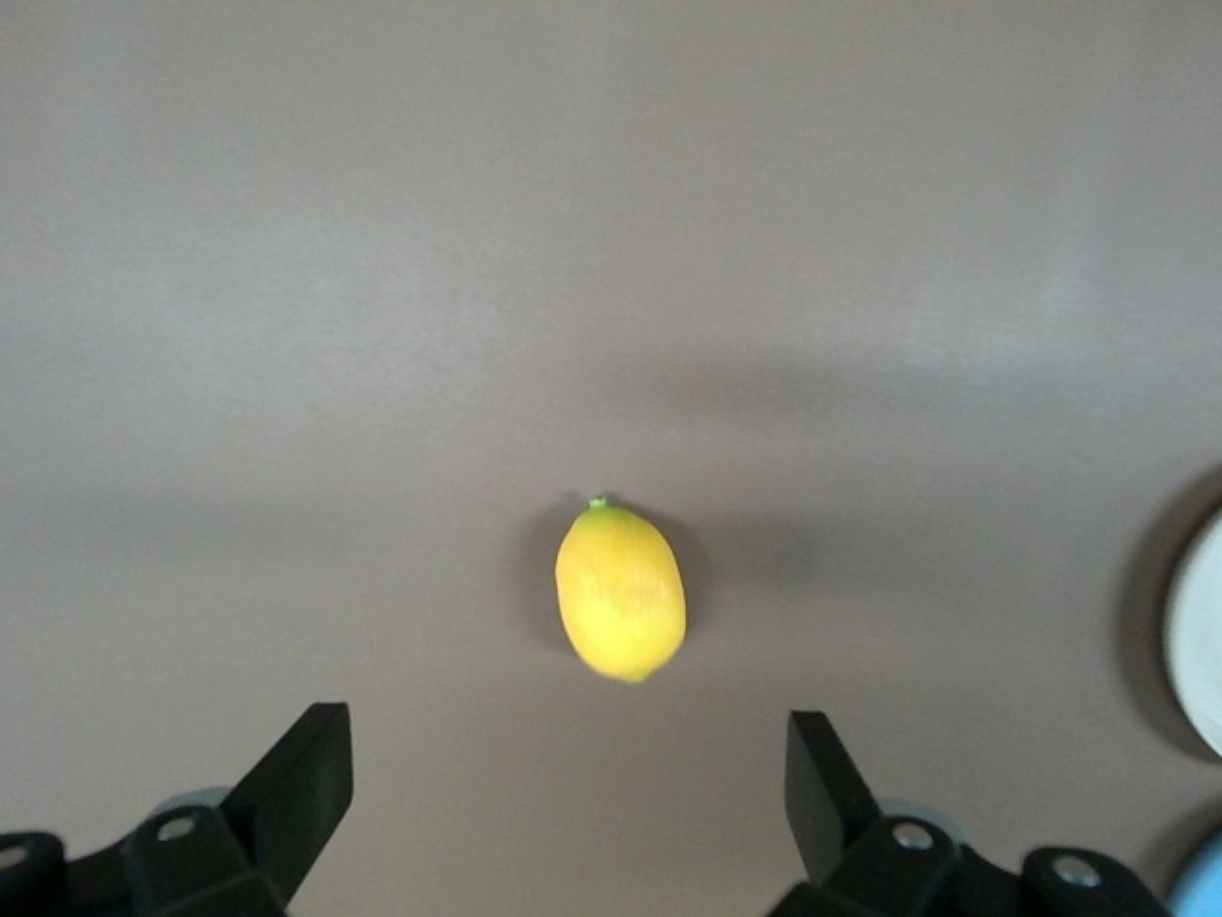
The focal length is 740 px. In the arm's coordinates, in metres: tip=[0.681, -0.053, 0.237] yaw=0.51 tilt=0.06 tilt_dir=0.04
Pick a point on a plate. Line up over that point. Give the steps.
Plate: at (1194, 600)
Spot straight below the gripper: (573, 546)
Offset right in the image ≈ 0.348 m
Offset up in the image ≈ -0.047 m
Image right, in the arm's axes = (cos(yaw), sin(yaw)) = (cos(0.51), sin(0.51)) = (0.873, 0.488)
Image up, in the arm's axes = (-sin(yaw), cos(yaw)) = (-0.488, 0.873)
Move = offset right · image right + offset up · image up = 0.348 · (0.873, 0.488) + (-0.047) · (-0.488, 0.873) = (0.327, 0.129) m
New position = tip + move = (0.681, -0.053) + (0.327, 0.129) = (1.008, 0.076) m
Length of the move = √(0.327² + 0.129²) = 0.352 m
Lined up before the move (within 0.02 m)? 0.352 ≥ 0.02, so no
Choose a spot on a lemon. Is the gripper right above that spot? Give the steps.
Lemon: at (617, 572)
Spot straight below the gripper: (573, 546)
Offset right in the image ≈ 0.021 m
Offset up in the image ≈ -0.010 m
Image right, in the arm's axes = (cos(yaw), sin(yaw)) = (cos(0.51), sin(0.51)) = (0.873, 0.488)
Image up, in the arm's axes = (-sin(yaw), cos(yaw)) = (-0.488, 0.873)
Move = offset right · image right + offset up · image up = 0.021 · (0.873, 0.488) + (-0.010) · (-0.488, 0.873) = (0.023, 0.002) m
New position = tip + move = (0.681, -0.053) + (0.023, 0.002) = (0.704, -0.051) m
Length of the move = √(0.023² + 0.002²) = 0.023 m
Lined up (within 0.02 m)? 0.023 ≥ 0.02, so no
